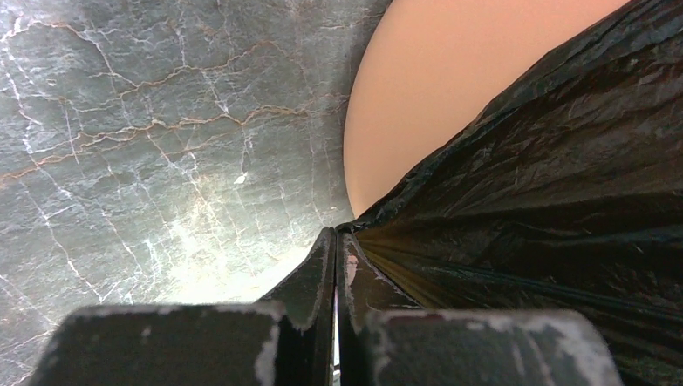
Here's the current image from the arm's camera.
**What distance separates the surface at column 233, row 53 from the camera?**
13.9 cm

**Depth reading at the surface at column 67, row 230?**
13.4 cm

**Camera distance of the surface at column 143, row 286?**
16.1 cm

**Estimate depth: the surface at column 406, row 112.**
14.7 cm

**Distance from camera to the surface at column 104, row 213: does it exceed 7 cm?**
Yes

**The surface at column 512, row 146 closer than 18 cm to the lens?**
Yes

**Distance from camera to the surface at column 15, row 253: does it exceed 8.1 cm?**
Yes

